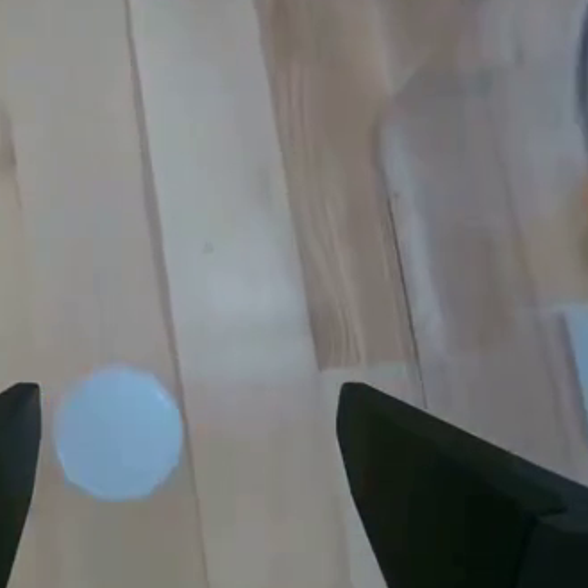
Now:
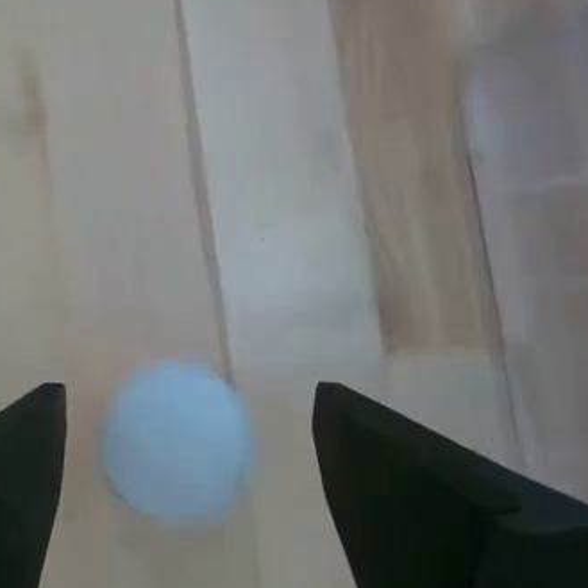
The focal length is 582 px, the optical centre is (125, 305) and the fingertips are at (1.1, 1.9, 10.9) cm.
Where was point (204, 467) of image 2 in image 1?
[143, 453]
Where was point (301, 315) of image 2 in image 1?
[242, 330]
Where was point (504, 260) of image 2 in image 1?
[421, 287]
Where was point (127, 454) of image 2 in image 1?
[77, 442]
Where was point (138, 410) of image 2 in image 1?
[88, 410]
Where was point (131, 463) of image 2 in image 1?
[80, 450]
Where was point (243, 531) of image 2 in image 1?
[190, 523]
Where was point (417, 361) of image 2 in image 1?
[345, 375]
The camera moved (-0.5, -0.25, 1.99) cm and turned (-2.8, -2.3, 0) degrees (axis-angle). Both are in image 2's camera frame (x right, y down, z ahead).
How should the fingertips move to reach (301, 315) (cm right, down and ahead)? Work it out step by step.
Match in image 1: (242, 330)
Lens distortion: small
With the camera's turn undone = (242, 330) rotated by (2.8, 2.3, 0) degrees = (266, 302)
Parallax in x = 266 - 301 = -35 px
Pixels from centre = 266 - 125 = 141 px
Depth = (focal length * move right - pixels from centre * move ahead) / parallax = (582 * (-0.5) - 141 * 1.99) / (-35) = (-291 - 280.59) / (-35) = -571.59 / (-35) = 16.3 cm
Right of the camera = (x - centre x) * depth / focal length = (301 - 125) * 16.3 / 582 = 4.9 cm
Down from the camera = (y - centre y) * depth / focal length = (315 - 305) * 16.3 / 582 = 0.3 cm
Offset = (right, down, depth) - fingertips = (4.9, 0.3, 16.3) - (1.1, 1.9, 10.9) = (3.8, -1.6, 5.4) cm
Between the fingers? no
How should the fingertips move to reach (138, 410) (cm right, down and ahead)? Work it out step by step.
Match in image 1: (88, 410)
Lens distortion: small
With the camera's turn undone = (88, 410) rotated by (2.8, 2.3, 0) degrees = (112, 381)
Parallax in y = 381 - 410 = -29 px
Pixels from centre = 381 - 305 = 76 px
Depth = (focal length * move down - pixels from centre * move ahead) / parallax = (582 * (-0.25) - 76 * 1.99) / (-29) = (-145.5 - 151.24) / (-29) = -296.74 / (-29) = 10.2 cm
Right of the camera = (x - centre x) * depth / focal length = (138 - 125) * 10.2 / 582 = 0.2 cm
Down from the camera = (y - centre y) * depth / focal length = (410 - 305) * 10.2 / 582 = 1.8 cm
Offset = (right, down, depth) - fingertips = (0.2, 1.8, 10.2) - (1.1, 1.9, 10.9) = (-0.9, -0.1, -0.7) cm
Between the fingers? yes
